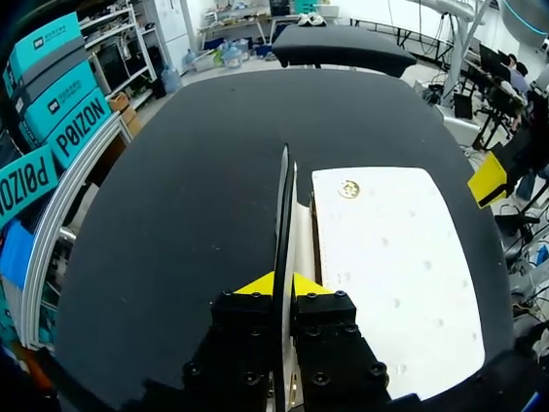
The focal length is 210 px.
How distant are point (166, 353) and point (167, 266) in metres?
0.099

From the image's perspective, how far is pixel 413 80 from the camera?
6.909ft

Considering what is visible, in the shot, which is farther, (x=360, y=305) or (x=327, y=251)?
(x=327, y=251)

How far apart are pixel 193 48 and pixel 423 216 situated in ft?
16.181

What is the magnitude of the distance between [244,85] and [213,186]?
342 millimetres

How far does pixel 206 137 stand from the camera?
1.095 feet

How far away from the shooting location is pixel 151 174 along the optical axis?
0.986ft

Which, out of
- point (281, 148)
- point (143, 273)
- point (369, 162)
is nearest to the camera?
point (143, 273)

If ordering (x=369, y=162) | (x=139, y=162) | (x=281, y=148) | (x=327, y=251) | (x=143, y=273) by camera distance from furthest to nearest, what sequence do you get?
(x=139, y=162)
(x=281, y=148)
(x=369, y=162)
(x=143, y=273)
(x=327, y=251)

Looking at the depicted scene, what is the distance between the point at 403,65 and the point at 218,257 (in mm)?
1099

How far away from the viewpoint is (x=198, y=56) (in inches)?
124.52

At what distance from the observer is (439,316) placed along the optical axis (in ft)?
0.307

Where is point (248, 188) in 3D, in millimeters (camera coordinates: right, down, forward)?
(-32, -22, 254)

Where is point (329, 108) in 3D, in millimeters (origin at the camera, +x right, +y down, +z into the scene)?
(101, -181, 344)

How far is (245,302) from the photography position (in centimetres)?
8.5

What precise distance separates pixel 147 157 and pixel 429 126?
1.809ft

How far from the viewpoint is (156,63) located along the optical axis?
8.224 feet

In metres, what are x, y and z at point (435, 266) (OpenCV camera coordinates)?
(0.120, 0.046, 0.115)

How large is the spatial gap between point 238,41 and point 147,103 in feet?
6.664

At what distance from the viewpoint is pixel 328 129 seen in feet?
1.007

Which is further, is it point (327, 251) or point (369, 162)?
point (369, 162)

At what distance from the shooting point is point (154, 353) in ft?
0.481

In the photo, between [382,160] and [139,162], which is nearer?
[382,160]
